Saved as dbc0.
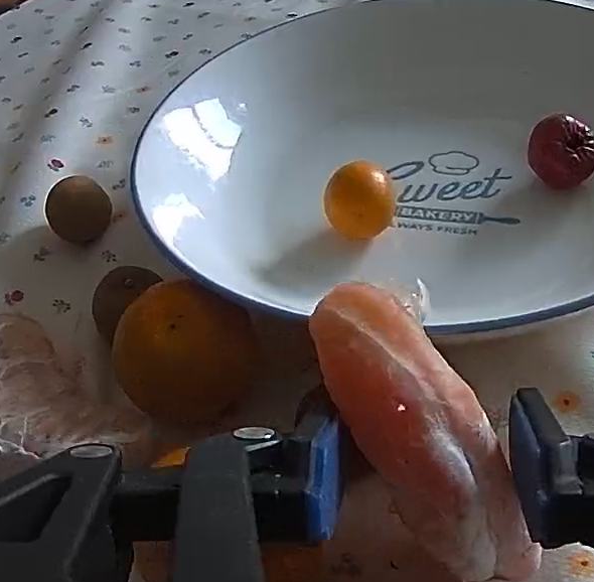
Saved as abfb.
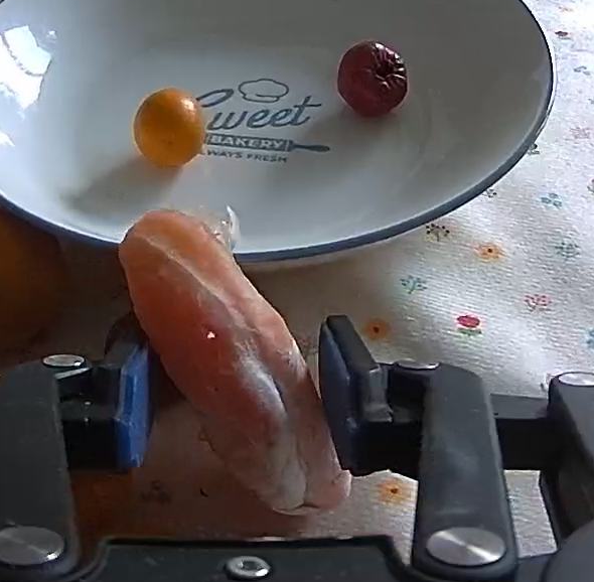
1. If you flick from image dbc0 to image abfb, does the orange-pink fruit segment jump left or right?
left
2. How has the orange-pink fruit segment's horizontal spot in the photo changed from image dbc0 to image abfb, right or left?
left
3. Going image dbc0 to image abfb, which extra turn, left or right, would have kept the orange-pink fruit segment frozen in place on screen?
left
